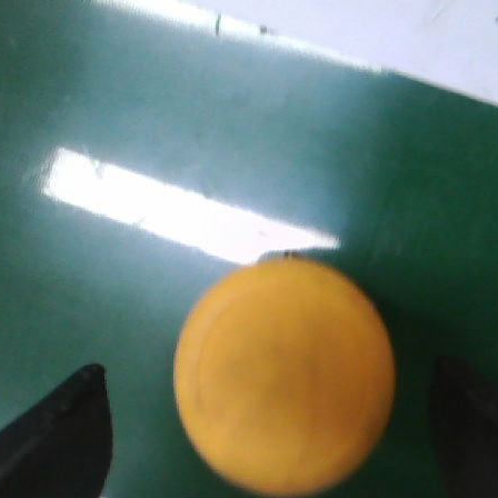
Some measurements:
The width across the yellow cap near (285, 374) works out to 49 mm.
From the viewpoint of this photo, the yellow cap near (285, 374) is 112 mm away.
